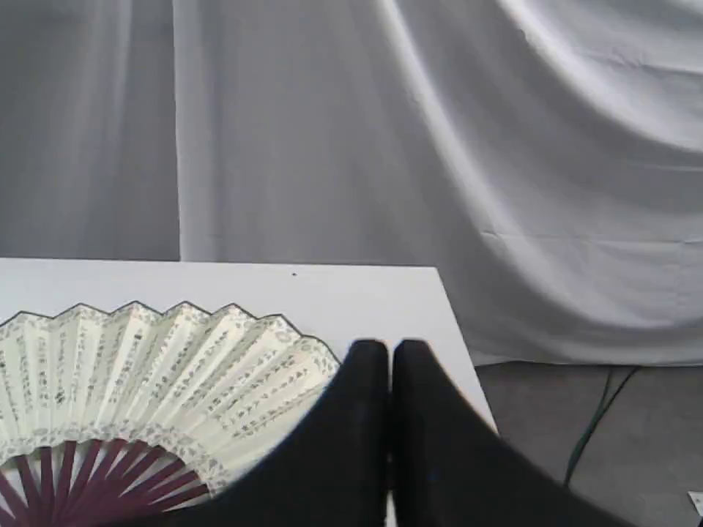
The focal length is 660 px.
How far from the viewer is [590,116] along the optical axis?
1.646m

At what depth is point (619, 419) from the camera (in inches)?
74.97

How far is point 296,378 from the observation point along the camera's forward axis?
665 mm

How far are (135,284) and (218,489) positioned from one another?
0.341m

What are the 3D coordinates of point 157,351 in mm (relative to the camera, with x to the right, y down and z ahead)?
(-192, 87, 682)

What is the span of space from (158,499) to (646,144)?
1.579 m

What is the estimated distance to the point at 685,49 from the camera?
1596mm

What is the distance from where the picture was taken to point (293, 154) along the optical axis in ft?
5.252

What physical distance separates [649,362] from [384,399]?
87.15 inches

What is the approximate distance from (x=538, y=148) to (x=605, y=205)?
0.276 metres

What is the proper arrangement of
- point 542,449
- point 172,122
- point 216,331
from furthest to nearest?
point 542,449 → point 172,122 → point 216,331

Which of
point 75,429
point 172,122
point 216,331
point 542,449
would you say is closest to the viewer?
point 75,429

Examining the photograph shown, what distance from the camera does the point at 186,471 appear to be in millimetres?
547

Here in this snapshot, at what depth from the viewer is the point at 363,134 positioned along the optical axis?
5.240 ft

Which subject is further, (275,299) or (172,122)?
(172,122)

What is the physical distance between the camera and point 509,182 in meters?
1.730

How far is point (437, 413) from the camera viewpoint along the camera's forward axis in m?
0.087

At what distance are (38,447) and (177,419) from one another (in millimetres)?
109

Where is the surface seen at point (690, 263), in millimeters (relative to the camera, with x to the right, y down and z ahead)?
(1003, -1, 1926)

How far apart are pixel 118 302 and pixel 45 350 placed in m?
0.105

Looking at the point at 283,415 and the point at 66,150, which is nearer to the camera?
the point at 283,415

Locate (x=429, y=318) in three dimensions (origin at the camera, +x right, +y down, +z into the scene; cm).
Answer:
(9.2, 6.4, 78.4)

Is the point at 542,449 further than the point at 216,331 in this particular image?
Yes
